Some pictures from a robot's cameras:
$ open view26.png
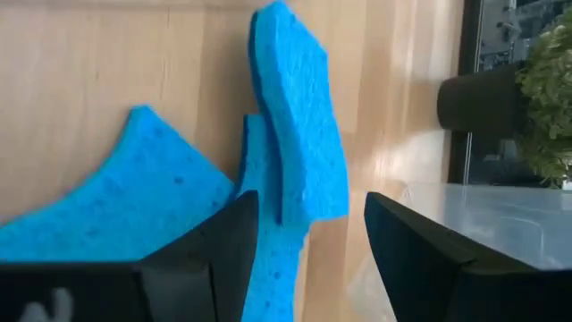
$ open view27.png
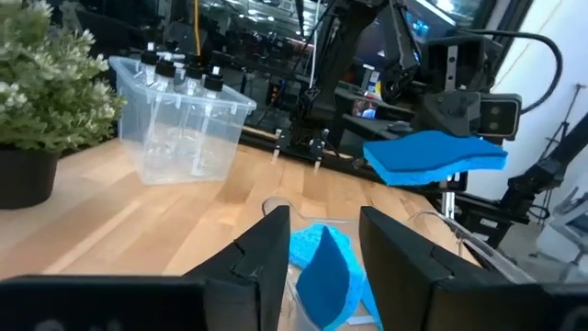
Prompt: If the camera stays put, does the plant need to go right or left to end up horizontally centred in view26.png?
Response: left

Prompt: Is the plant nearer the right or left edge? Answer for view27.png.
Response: left

